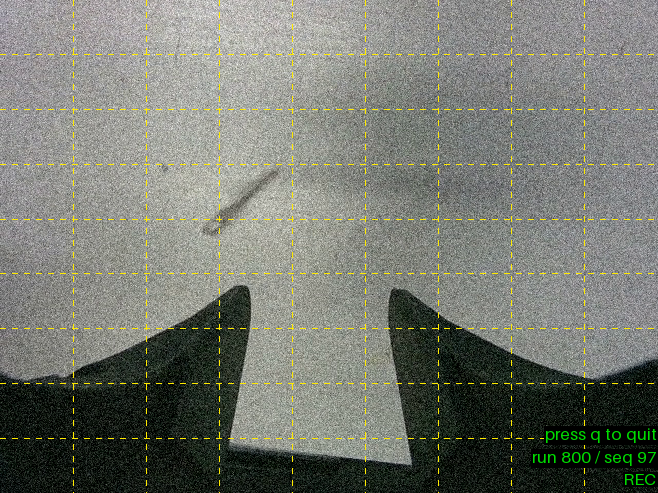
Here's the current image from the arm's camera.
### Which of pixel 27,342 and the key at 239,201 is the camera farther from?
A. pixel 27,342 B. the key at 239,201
A

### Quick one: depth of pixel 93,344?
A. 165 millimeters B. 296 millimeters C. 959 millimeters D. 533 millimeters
B

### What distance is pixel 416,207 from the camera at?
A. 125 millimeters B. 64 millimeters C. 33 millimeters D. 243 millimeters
D

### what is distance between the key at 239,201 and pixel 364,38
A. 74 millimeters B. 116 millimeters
B

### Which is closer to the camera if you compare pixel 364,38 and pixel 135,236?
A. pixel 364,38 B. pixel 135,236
A

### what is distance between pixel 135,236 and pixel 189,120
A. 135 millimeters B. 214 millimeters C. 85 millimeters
C

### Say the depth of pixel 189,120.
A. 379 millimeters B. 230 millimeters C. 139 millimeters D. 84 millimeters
B

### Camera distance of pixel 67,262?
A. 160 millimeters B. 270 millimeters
B

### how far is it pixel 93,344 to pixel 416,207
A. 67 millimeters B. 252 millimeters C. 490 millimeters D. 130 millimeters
B

